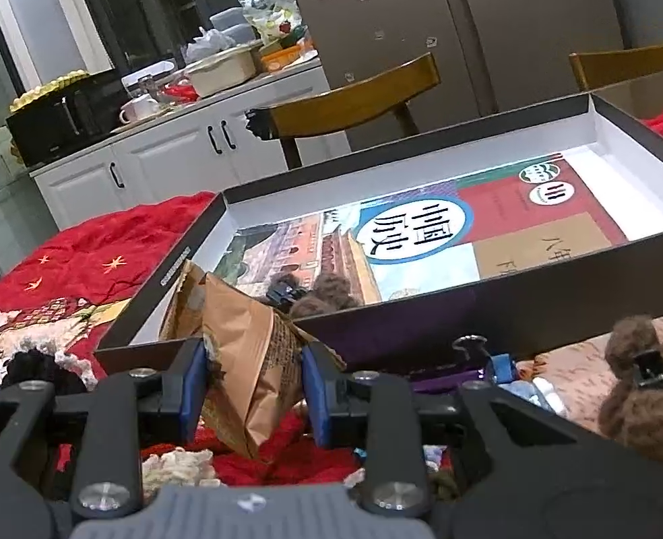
Estimate depth: the open box at (661,157).
around 24.6 centimeters
Depth-wise, the brown fluffy clip at (657,396) or the textbook at (428,234): which comes first?
the brown fluffy clip
Measure the straight-line distance from the brown fluffy clip at (657,396) to the brown snack packet at (253,349).
around 11.7 centimeters
Could you figure out which of point (540,143) and the brown snack packet at (253,349) is farther away?
point (540,143)
What's the depth to point (306,65)?
around 168.0 centimeters
